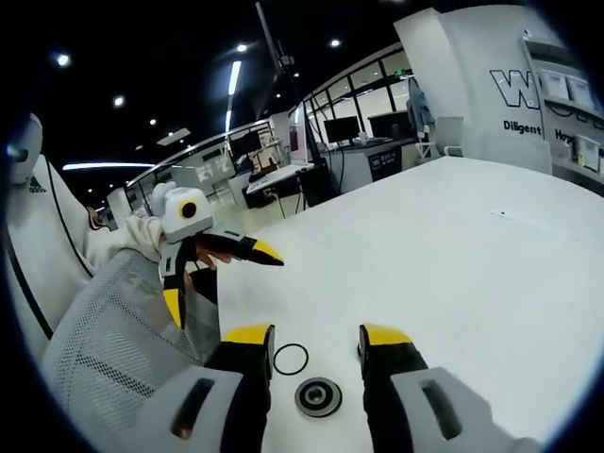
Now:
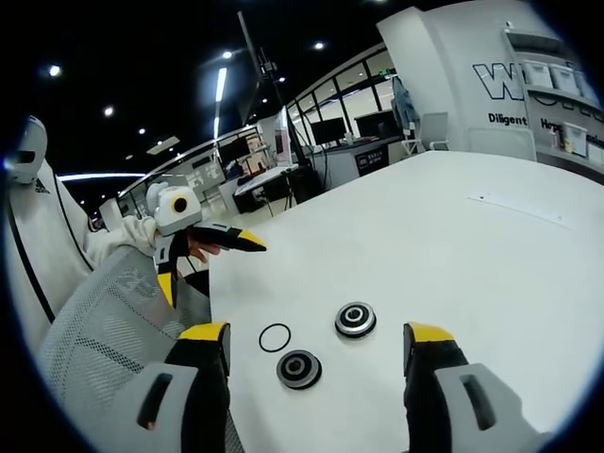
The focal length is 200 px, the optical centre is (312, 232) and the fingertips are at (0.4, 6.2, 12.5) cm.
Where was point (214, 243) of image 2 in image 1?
[225, 252]
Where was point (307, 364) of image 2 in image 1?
[328, 394]
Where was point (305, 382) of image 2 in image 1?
[326, 412]
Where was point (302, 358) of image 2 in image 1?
[323, 386]
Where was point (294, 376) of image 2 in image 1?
[314, 405]
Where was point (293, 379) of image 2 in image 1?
[313, 409]
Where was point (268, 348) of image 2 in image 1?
[284, 371]
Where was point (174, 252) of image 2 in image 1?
[181, 261]
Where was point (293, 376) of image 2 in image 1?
[312, 405]
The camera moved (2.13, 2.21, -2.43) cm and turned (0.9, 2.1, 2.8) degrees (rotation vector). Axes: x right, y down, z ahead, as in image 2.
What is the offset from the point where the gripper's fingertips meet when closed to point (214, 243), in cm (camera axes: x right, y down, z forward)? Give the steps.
Match in image 1: (225, 252)
Lens distortion: small
Without the rotation = (225, 252) rotated by (-0.9, -2.1, -2.8) degrees = (217, 260)
Shift in y = 260 - 243 = 17 px
Pixels from centre = 260 - 232 = 28 px
Depth = (focal length × move down - pixels from centre × move ahead) / shift = (200 × 2.21 - 28 × (-2.43)) / 17 = (442 - (-68.04)) / 17 = 510.04 / 17 = 30.0 cm
Right of the camera ≈ -16.0 cm
Down from the camera ≈ 1.9 cm
Offset = (right, down, depth) - fingertips = (-16.0, 1.9, 30.0) - (0.4, 6.2, 12.5) = (-16.4, -4.3, 17.5) cm
Between the fingers? no
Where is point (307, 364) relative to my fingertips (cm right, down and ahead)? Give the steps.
Match in image 1: (328, 394)
Lens distortion: too large to triangulate
Depth by eye ≈ 15.6 cm
Right of the camera ≈ -0.5 cm
Down from the camera ≈ 12.3 cm
Offset = (right, down, depth) - fingertips = (-0.5, 12.3, 15.6) - (0.4, 6.2, 12.5) = (-0.9, 6.1, 3.1) cm
Between the fingers? no
